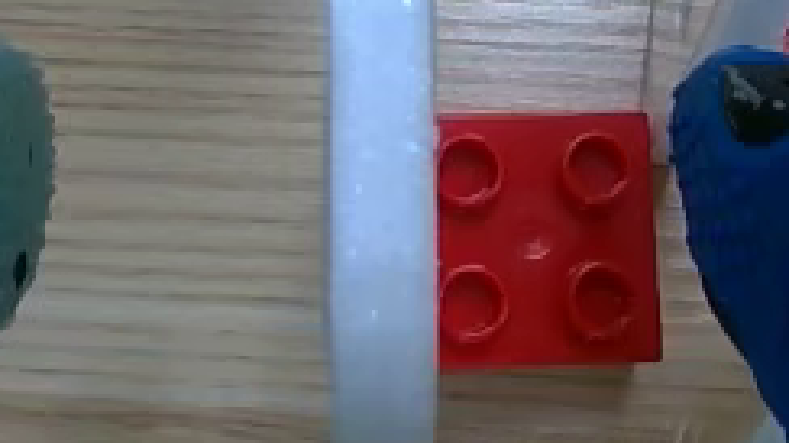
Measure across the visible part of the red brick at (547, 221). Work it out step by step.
Physical span ≈ 3.2 cm
Endpoints: (545, 116), (550, 368)
Span in pixels = √((550 - 545)² + (368 - 116)²) = 252 px
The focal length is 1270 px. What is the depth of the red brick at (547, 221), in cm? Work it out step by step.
Distance = focal length × physical span / span in pixels = 1270 × 3.2 / 252 = 16.1 cm
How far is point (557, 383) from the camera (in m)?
0.18
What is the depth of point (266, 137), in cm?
18.4
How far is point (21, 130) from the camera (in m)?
0.12
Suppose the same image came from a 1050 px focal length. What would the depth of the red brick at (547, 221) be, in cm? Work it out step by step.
Distance = focal length × physical span / span in pixels = 1050 × 3.2 / 252 = 13.3 cm
